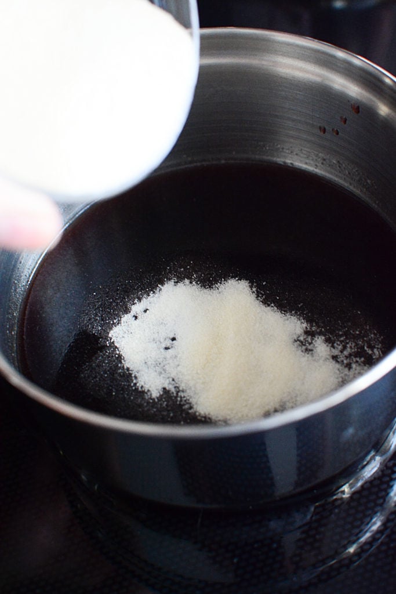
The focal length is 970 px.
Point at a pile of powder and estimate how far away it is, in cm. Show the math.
Pixel: (225, 350)
Endpoints: (115, 327), (350, 379)
Size in the image = sqrt((350 - 115)^2 + (379 - 327)^2) = 241 px
Actual size ≈ 10.5 cm
Depth = focal length * actual size / size in the image = 970 * 10.5 / 241 = 42.3 cm
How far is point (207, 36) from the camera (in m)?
0.469
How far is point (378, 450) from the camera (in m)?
0.392
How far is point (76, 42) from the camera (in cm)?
37.7
